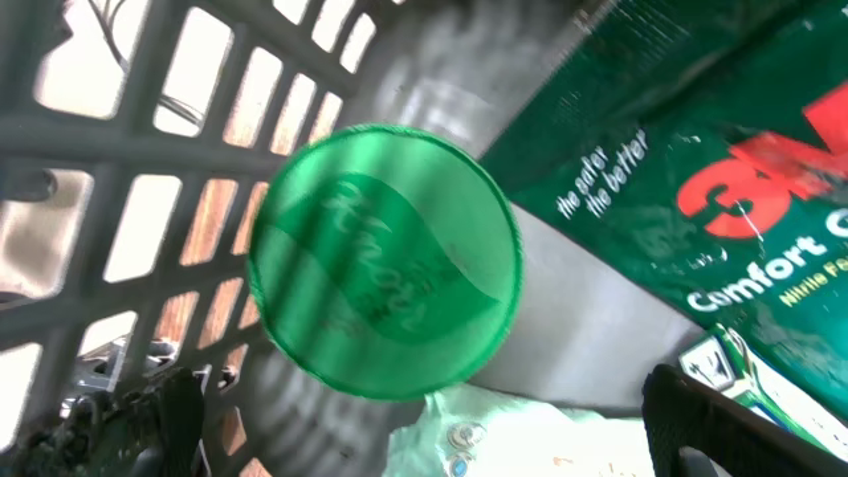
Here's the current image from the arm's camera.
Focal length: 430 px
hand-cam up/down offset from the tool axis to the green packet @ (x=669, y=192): Up 2 centimeters.
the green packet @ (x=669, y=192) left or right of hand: Right.
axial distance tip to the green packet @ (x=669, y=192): 8 centimeters.
